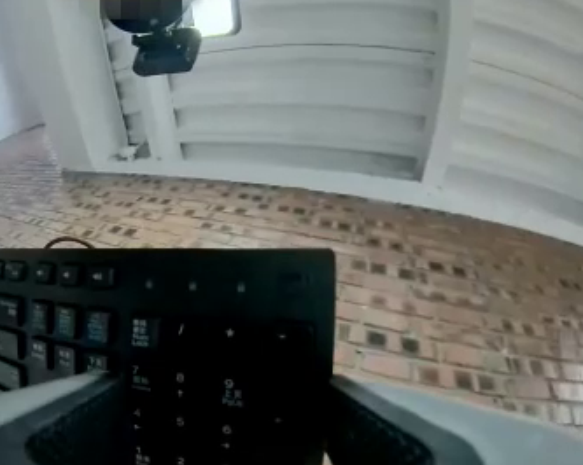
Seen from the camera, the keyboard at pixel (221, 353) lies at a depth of 0.090 meters.
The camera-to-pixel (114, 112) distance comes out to 1.523 meters.
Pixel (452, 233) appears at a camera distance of 0.965 meters.
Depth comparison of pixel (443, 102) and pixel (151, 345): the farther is pixel (443, 102).
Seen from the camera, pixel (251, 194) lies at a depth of 1.115 meters.
